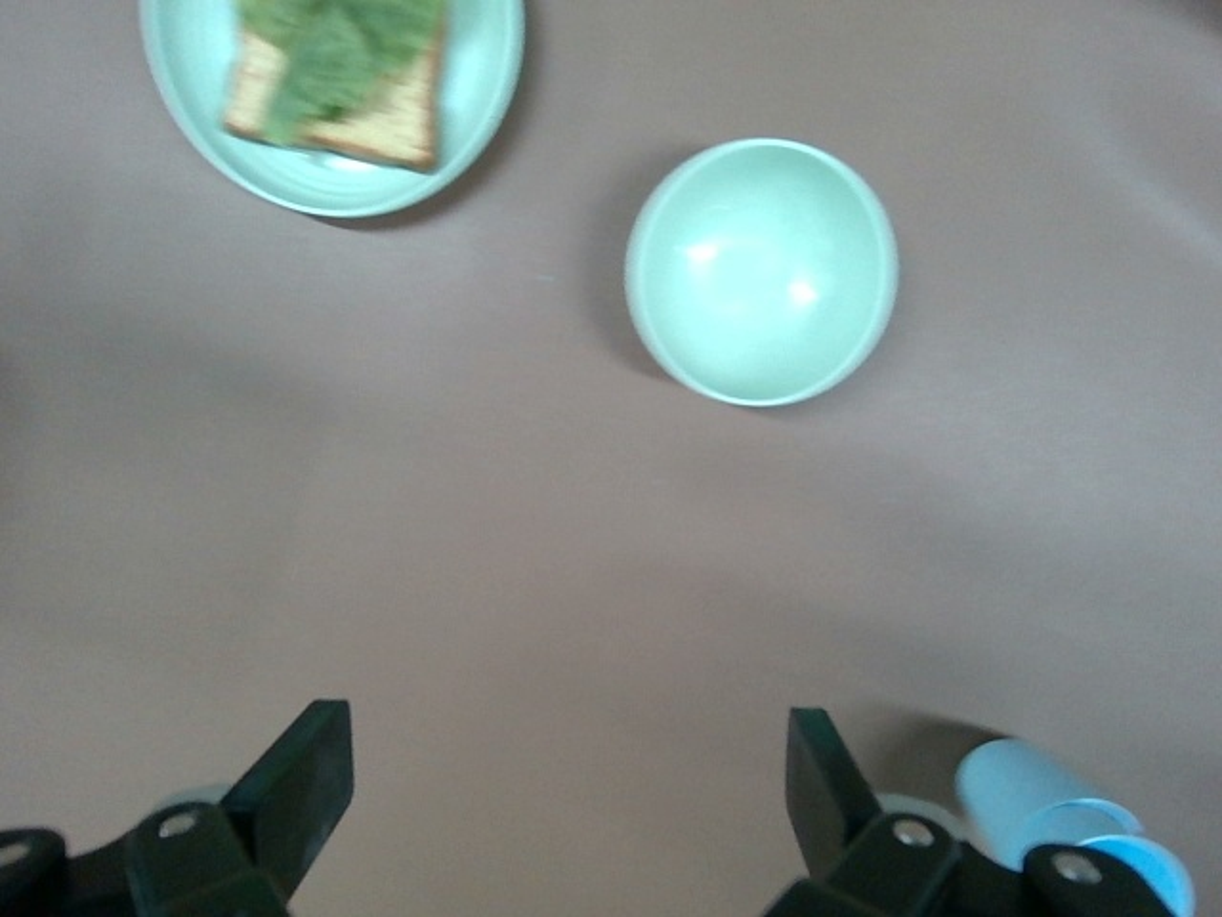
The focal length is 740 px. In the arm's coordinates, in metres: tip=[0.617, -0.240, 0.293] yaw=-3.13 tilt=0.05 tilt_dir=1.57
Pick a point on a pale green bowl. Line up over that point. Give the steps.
Pale green bowl: pixel (760, 247)
Going straight down, the gripper lands at: (601, 501)
Error right in the picture: about 0.095 m
Error up in the picture: about 0.149 m
Picture right, in the arm's axes = (cos(yaw), sin(yaw)) = (cos(-3.13), sin(-3.13)) = (-1.000, -0.012)
Picture up, in the arm's axes = (-sin(yaw), cos(yaw)) = (0.012, -1.000)
Move = error right * picture right + error up * picture up = 0.095 * (-1.000, -0.012) + 0.149 * (0.012, -1.000) = (-0.093, -0.150) m
Goal = tip + move = (0.617, -0.240) + (-0.093, -0.150) = (0.524, -0.390) m
Length of the move = sqrt((-0.093)^2 + (-0.150)^2) = 0.176 m
Lined up already (within 0.02 m)? 0.176 >= 0.02, so no
